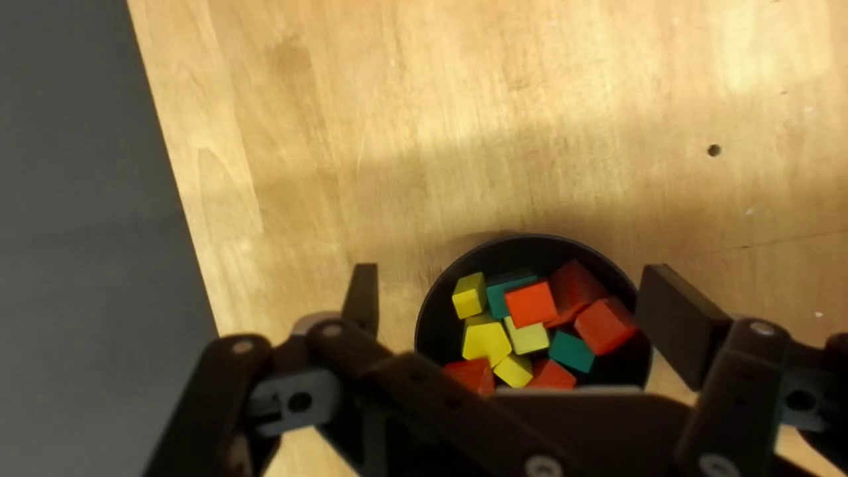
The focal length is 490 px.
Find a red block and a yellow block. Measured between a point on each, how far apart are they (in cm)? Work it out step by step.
Red block: pixel (605, 326), depth ≈ 34.4 cm
Yellow block: pixel (528, 336), depth ≈ 38.3 cm
Offset across the image ≈ 4.8 cm
Depth offset = 38.3 − 34.4 = 3.9 cm
Distance = √(offset across the image² + depth offset²) = √(4.8² + 3.9²) = 6.2 cm
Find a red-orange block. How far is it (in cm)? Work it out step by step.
Pixel: (531, 305)
Opposite edges: (509, 311), (552, 298)
Apparent size = √((552 − 509)² + (311 − 298)²) = 45 px
Physical size ≈ 3.2 cm
Depth = focal length × physical size ÷ apparent size = 490 × 3.2 ÷ 45 = 34.8 cm
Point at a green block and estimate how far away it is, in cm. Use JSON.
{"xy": [570, 352], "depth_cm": 37.7}
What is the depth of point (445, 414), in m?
0.081
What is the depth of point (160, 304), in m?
0.461
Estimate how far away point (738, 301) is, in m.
0.392
